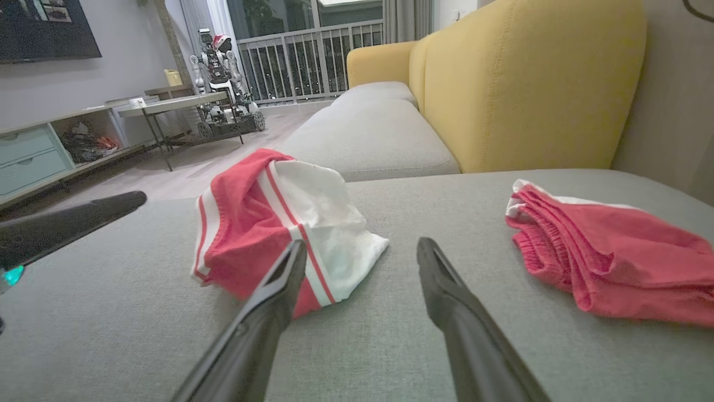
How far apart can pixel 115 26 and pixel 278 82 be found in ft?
6.152

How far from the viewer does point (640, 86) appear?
0.516 meters

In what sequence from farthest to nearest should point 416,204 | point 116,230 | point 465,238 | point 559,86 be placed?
1. point 559,86
2. point 116,230
3. point 416,204
4. point 465,238

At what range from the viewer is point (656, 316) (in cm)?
18.9

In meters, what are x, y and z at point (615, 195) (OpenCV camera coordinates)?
(0.363, -0.040, 0.375)

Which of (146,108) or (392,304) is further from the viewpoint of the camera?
(146,108)

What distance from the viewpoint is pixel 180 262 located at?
33.1 centimetres

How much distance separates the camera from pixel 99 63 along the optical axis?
2312mm

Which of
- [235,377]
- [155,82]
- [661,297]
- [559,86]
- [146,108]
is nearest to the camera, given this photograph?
[235,377]

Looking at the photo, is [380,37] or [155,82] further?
[380,37]

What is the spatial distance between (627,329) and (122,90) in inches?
143.41

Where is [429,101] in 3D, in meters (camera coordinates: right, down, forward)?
(0.339, -0.579, 1.293)

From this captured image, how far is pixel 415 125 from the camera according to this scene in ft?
3.111

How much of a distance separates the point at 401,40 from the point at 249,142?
2.241 meters

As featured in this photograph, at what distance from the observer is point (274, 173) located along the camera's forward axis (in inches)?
9.10

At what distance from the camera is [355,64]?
2700mm

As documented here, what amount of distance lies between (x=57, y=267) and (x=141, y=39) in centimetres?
358.4

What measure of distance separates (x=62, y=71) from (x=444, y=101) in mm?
2943

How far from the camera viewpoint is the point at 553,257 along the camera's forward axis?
236 mm

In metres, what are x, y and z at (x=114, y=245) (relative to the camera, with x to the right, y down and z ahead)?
(-0.352, 0.032, 0.389)

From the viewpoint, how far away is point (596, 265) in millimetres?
202

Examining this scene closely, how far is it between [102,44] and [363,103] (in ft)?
8.817

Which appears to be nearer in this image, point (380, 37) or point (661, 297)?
point (661, 297)
